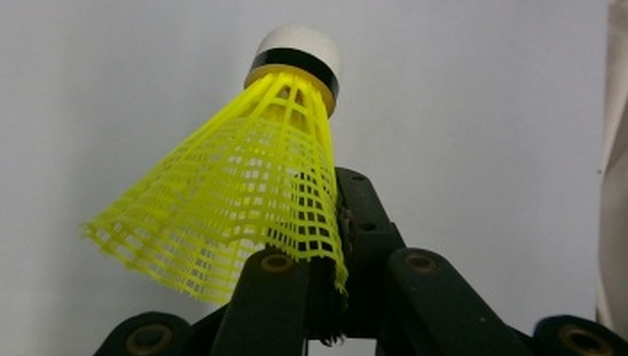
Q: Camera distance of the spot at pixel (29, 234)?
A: 22.4 centimeters or so.
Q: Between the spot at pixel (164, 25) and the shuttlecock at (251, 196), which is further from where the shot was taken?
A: That would be the spot at pixel (164, 25).
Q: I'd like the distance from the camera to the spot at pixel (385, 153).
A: 25.4 centimeters, roughly.
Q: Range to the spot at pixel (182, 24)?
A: Somewhere near 24.4 centimeters.
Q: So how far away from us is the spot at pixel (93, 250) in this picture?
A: The depth is 22.9 centimeters.
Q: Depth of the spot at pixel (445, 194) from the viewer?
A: I'd say 25.7 centimeters.
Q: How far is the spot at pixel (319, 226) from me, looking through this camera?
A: 8.4 centimeters or so.
